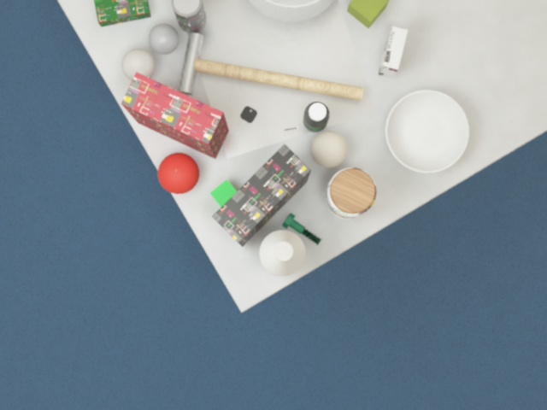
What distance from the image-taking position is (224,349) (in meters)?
2.574

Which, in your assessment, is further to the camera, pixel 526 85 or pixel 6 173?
pixel 6 173

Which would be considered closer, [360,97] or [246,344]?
[360,97]

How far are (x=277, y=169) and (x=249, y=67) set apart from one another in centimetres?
28.9

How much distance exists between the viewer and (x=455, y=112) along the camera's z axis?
188.0 cm

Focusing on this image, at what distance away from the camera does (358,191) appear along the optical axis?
5.767 ft

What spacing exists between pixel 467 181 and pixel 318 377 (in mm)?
616

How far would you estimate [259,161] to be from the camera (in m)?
1.900

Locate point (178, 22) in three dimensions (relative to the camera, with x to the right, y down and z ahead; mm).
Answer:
(-174, -332, 1887)

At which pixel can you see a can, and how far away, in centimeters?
[190, 14], 178.5 centimeters

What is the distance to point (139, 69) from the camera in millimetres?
1854

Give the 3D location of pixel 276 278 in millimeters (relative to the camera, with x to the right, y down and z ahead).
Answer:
(5, 133, 1885)

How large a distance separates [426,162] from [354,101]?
6.84 inches

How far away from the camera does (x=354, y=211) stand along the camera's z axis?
175.5 centimetres

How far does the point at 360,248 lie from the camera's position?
259.2 cm

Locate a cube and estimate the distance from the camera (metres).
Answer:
[223, 192], 1.857 metres

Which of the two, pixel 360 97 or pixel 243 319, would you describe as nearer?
pixel 360 97

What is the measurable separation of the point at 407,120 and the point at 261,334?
34.32 inches

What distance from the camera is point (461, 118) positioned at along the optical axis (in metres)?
1.873
